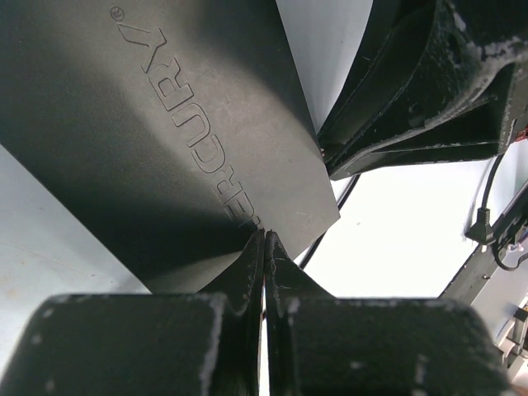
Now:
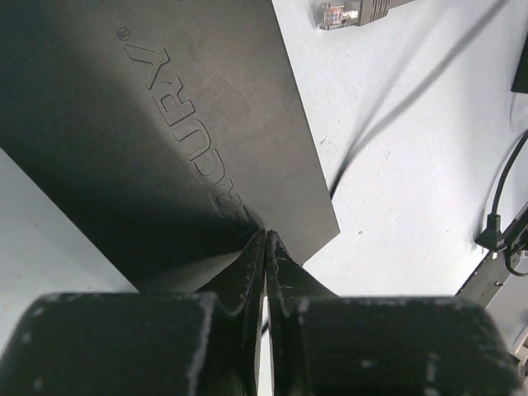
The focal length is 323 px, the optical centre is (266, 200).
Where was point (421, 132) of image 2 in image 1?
hidden
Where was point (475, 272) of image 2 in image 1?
[464, 266]
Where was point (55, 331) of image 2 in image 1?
on the gripper
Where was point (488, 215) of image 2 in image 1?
[478, 209]
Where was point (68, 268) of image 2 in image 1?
[72, 254]
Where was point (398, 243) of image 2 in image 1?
[394, 235]
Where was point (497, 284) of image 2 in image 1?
[484, 277]
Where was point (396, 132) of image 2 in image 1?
hidden
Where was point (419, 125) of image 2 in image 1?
hidden
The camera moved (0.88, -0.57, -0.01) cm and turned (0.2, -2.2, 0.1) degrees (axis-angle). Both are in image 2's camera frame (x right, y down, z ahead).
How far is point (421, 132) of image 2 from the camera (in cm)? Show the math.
Same point in image 1: hidden, so can't triangulate
Estimated depth ≈ 24.3 cm
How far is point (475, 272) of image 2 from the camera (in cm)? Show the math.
Same point in image 1: (464, 266)
Lens distortion: small
Corrected for the turn = (464, 266) rotated by (-0.2, 2.2, -0.1) degrees = (482, 268)
Disparity in x = 482 − 475 = 7 px, too small to triangulate
Estimated depth ≈ 42.6 cm
